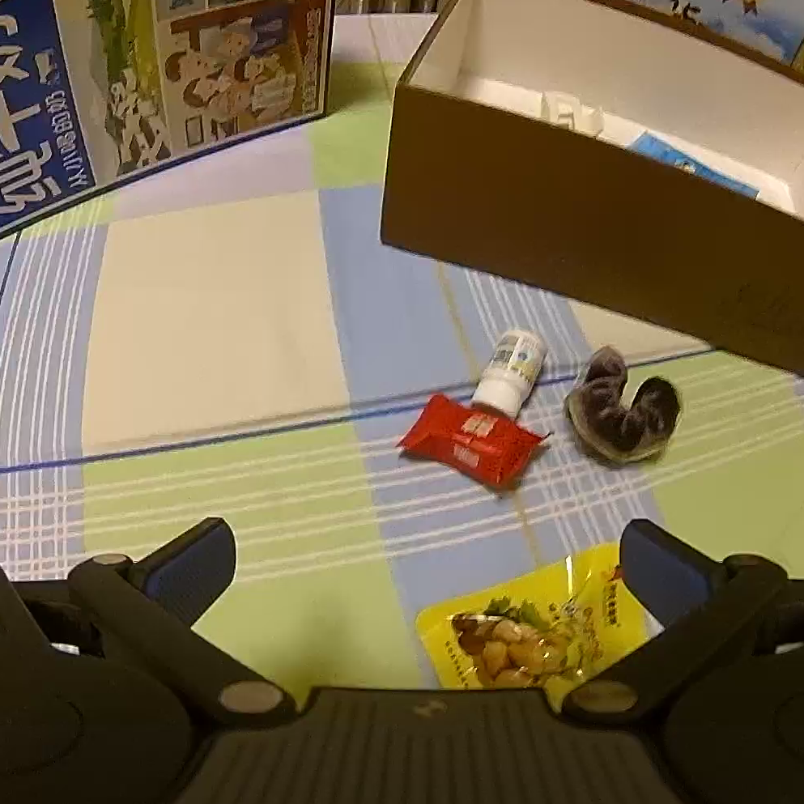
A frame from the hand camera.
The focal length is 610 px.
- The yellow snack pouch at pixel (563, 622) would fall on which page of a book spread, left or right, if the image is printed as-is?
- Right
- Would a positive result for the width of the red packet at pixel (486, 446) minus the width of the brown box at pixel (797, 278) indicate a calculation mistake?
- Yes
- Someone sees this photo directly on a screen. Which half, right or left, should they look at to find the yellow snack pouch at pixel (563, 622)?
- Right
